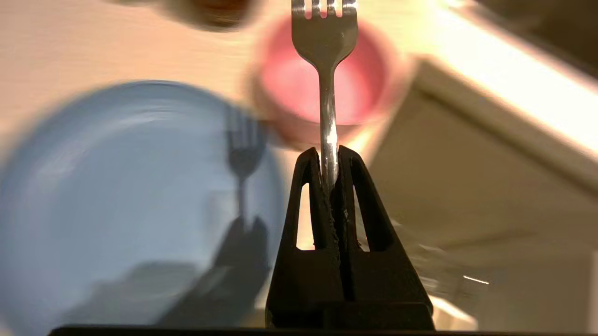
Question: Verify: the pink bowl at (361, 81) has smaller depth from the camera than the light-blue plate at (116, 196). True or false?
Answer: false

Question: Please report the distance between the lens and the spot at (396, 29). Roughly is fine.
Answer: From where the picture was taken, the spot at (396, 29) is about 34 centimeters away.

Question: Between the pink bowl at (361, 81) and the light-blue plate at (116, 196), how far is it? Roughly is fine.
Answer: The vector from the light-blue plate at (116, 196) to the pink bowl at (361, 81) has a length of 23 centimeters.

Question: Where along the depth axis is the spot at (206, 261), counting from the camera? Roughly is fine.
Answer: The distance between the camera and the spot at (206, 261) comes out to 22 centimeters.

Question: Looking at this photo, what's the depth of the spot at (41, 164)? Roughly is fine.
Answer: The spot at (41, 164) sits 21 centimeters from the camera.

Question: Distance from the spot at (396, 29) to the spot at (84, 246)? Roughly is fine.
Answer: distance from the spot at (84, 246) to the spot at (396, 29) is roughly 36 centimeters

Question: I want to know how far the spot at (124, 241) is from the camera. Roughly is fine.
Answer: Measured from the camera, the spot at (124, 241) is 22 centimeters away.

Question: Roughly how far is the spot at (124, 241) from the spot at (157, 306) in the actual scene? Roughly is fine.
Answer: As the crow flies, the spot at (124, 241) to the spot at (157, 306) is 5 centimeters.

